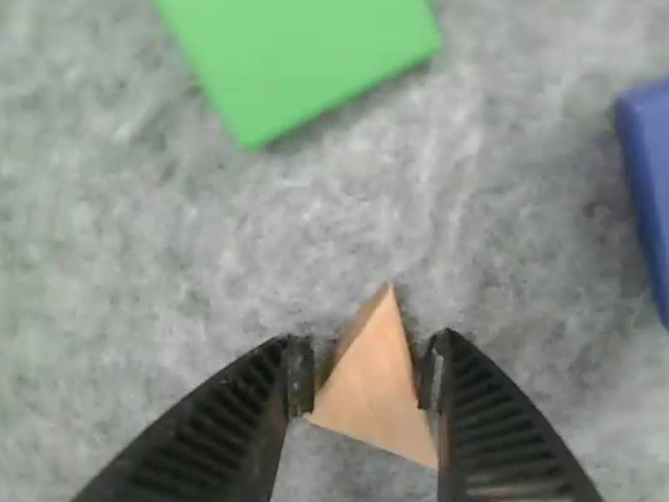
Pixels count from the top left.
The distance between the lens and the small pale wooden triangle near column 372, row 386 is 5 inches.
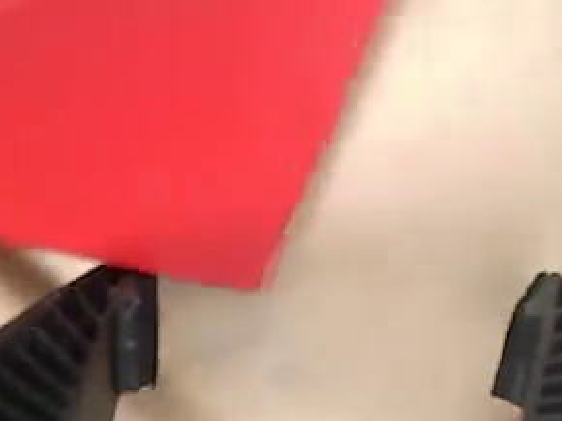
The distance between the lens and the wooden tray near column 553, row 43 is 5 inches.
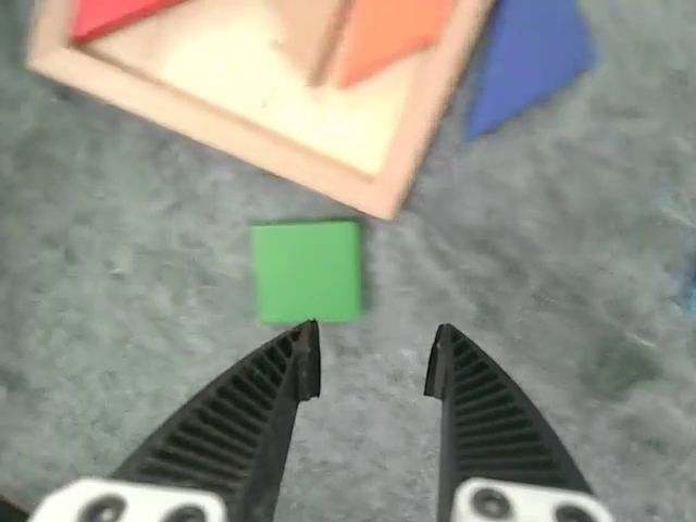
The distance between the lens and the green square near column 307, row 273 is 7 inches.
